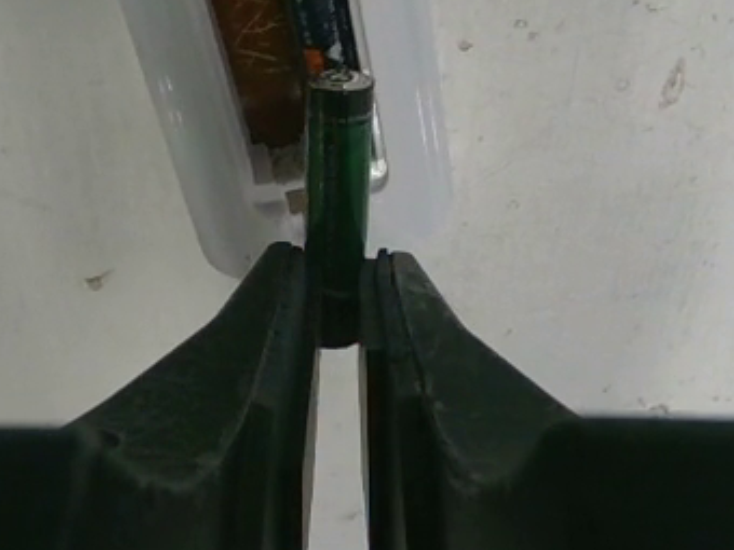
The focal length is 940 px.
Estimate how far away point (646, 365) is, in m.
0.237
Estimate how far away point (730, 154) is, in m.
0.202
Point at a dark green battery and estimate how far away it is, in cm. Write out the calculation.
Location: (340, 91)
Edges: (340, 70), (340, 346)
Apparent size = 346 - 70 = 276 px
Physical size ≈ 4.2 cm
Depth = focal length · physical size / apparent size = 940 · 4.2 / 276 = 14.3 cm
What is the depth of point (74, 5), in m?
0.161
